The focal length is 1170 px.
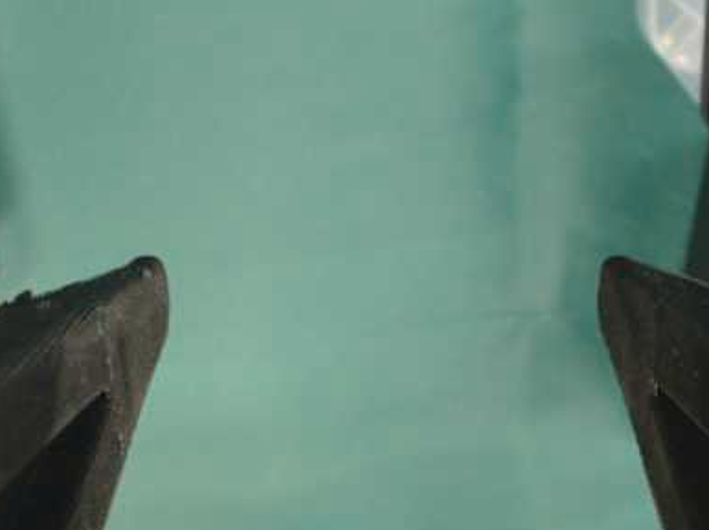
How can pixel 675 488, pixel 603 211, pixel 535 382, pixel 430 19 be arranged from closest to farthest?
pixel 675 488
pixel 430 19
pixel 603 211
pixel 535 382

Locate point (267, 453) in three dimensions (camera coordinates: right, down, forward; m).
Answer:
(-0.035, 0.075, 0.468)

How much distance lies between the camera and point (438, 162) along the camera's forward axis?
0.408 m

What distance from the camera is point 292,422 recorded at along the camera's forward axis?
1.513 feet

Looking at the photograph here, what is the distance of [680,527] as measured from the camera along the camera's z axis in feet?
0.460

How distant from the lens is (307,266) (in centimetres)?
42.4

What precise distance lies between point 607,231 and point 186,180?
154 mm

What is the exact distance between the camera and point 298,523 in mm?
489

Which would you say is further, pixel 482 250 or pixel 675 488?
pixel 482 250

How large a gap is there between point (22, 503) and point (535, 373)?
34.4 cm

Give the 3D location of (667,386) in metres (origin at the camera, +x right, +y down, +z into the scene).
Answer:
(0.038, 0.015, 0.144)

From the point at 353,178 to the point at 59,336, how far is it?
281 mm

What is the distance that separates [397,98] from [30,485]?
0.904 ft

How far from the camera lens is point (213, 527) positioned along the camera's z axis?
486 millimetres

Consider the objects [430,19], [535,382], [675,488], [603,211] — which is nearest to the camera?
[675,488]

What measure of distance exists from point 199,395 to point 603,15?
205 mm

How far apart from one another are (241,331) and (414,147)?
96mm

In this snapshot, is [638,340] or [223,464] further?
[223,464]

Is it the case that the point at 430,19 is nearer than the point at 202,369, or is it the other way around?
the point at 430,19

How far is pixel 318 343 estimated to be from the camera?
443 millimetres

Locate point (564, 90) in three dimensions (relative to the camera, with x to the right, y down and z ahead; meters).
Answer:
(0.072, -0.060, 0.398)

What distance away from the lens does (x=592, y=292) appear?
0.442 metres

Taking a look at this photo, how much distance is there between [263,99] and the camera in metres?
0.390
